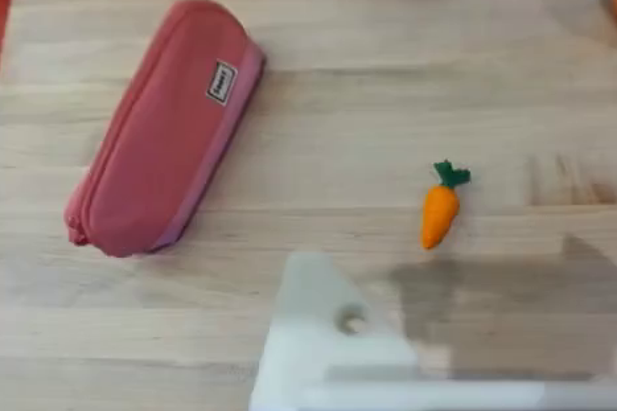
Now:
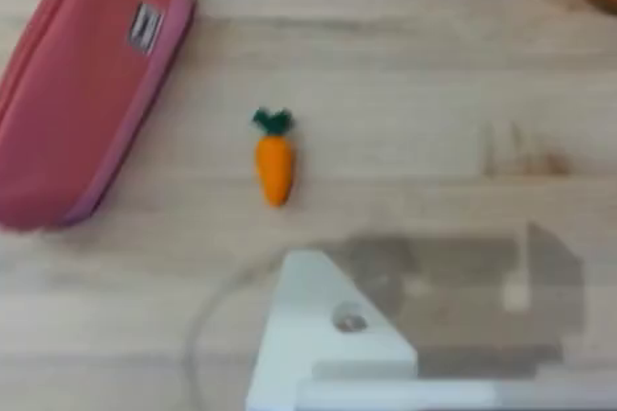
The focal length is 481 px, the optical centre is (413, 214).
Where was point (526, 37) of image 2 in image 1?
[570, 72]
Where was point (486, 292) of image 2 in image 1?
[532, 321]
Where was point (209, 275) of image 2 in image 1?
[272, 300]
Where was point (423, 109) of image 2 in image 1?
[469, 144]
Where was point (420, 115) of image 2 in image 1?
[467, 150]
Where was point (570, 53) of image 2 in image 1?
[615, 85]
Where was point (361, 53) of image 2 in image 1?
[411, 95]
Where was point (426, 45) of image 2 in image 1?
[472, 84]
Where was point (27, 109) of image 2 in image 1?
[128, 155]
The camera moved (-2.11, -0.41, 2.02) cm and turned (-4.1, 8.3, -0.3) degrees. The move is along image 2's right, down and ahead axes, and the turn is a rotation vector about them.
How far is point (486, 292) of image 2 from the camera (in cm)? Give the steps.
In image 1: (532, 321)
Lens distortion: small
Corrected for the turn = (532, 321) rotated by (4.1, -8.3, 0.3) degrees = (459, 284)
Disparity in x = 459 − 486 = -27 px
Pixels from centre = 459 − 413 = 46 px
Depth = (focal length × move right − pixels from centre × move ahead) ÷ disparity = (481 × (-2.11) − 46 × 2.02) ÷ (-27) = (-1014.91 − 92.92) ÷ (-27) = -1107.83 ÷ (-27) = 41.0 cm
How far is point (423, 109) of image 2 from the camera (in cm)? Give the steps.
In image 1: (469, 144)
Lens distortion: small
Corrected for the turn = (469, 144) rotated by (4.1, -8.3, 0.3) degrees = (400, 109)
Disparity in x = 400 − 423 = -23 px
Pixels from centre = 400 − 413 = -13 px
Depth = (focal length × move right − pixels from centre × move ahead) ÷ disparity = (481 × (-2.11) − (-13) × 2.02) ÷ (-23) = (-1014.91 − (-26.26)) ÷ (-23) = -988.65 ÷ (-23) = 43.0 cm
